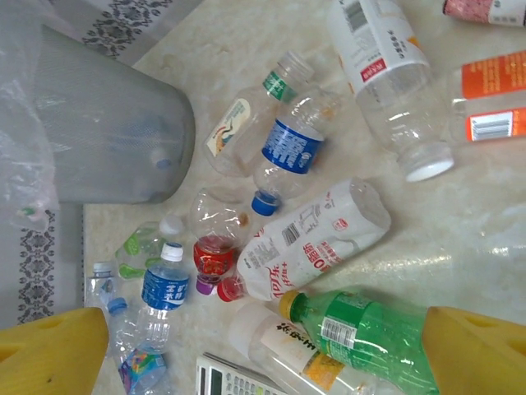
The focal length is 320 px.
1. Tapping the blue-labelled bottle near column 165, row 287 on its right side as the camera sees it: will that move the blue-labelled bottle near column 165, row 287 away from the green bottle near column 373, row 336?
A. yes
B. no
A. yes
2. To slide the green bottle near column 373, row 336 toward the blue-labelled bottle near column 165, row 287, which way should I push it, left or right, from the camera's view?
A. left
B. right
A. left
